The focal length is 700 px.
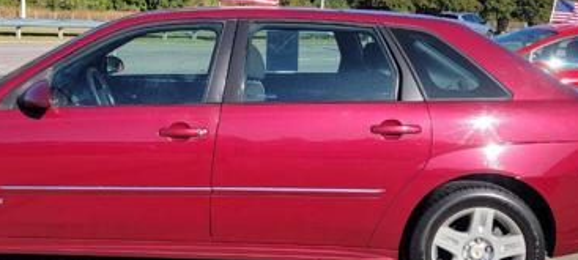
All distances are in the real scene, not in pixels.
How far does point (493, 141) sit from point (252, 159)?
1210mm

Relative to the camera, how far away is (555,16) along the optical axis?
28.6 meters

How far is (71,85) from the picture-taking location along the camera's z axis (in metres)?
3.64

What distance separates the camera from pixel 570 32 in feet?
26.0

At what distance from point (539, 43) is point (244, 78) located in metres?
5.19

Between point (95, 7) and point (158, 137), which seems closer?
point (158, 137)

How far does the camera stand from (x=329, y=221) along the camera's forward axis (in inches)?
143

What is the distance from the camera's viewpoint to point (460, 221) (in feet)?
12.3

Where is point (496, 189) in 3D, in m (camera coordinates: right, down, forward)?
(1.05, 0.30, 3.69)

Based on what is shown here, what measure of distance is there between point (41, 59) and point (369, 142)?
1765 mm

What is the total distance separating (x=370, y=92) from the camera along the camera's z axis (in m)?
3.68

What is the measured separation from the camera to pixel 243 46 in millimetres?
3677

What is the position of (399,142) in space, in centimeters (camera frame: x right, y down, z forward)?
(54, 6, 357)

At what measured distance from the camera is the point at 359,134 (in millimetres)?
3555

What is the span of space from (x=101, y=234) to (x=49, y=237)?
283mm

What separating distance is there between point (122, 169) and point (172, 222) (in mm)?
386

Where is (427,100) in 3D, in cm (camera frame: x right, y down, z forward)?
(70, -15, 365)

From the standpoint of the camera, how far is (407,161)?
358 centimetres

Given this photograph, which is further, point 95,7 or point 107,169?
point 95,7

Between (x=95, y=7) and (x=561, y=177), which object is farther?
(x=95, y=7)

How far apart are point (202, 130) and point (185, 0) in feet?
197
